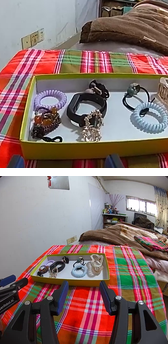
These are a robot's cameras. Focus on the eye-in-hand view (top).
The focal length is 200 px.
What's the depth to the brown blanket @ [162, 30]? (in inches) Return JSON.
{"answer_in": 28.2}
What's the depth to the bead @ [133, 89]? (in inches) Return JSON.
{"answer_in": 12.9}
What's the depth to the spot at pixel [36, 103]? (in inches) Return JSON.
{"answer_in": 11.5}
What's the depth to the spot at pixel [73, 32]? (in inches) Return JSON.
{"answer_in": 73.2}
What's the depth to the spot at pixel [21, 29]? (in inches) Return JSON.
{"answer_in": 45.1}
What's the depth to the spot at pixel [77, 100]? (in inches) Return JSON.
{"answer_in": 11.3}
